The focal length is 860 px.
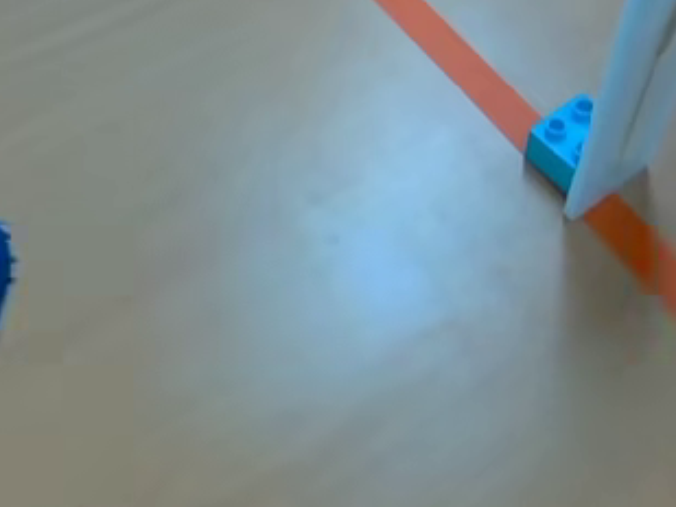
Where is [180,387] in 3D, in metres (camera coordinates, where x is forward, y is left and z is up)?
(0.341, 0.063, -0.053)

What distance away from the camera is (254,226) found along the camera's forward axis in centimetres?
37.1

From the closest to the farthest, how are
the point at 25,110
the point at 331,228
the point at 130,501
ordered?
the point at 130,501 < the point at 331,228 < the point at 25,110

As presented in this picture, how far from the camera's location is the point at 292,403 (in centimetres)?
33.6

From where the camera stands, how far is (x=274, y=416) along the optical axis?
0.34 meters

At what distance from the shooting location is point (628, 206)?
0.37 metres

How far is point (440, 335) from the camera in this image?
0.35 m

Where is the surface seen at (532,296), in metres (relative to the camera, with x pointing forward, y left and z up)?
(0.352, -0.077, -0.017)

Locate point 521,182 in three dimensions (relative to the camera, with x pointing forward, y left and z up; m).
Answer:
(0.375, -0.078, 0.031)

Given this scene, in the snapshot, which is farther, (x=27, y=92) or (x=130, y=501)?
(x=27, y=92)

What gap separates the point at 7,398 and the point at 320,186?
15.7 centimetres

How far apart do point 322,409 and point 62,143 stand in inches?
6.93

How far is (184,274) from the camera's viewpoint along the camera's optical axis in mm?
362

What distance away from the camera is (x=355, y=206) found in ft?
1.22

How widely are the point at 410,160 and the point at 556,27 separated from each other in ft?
0.34

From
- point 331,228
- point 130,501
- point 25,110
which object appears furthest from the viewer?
point 25,110

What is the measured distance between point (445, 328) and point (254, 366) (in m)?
0.08

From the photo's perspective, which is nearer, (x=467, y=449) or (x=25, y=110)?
(x=467, y=449)

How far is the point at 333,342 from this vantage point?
0.35 m

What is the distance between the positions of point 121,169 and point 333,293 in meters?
0.12

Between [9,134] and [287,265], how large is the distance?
15.2 centimetres

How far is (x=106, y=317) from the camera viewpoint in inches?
13.98
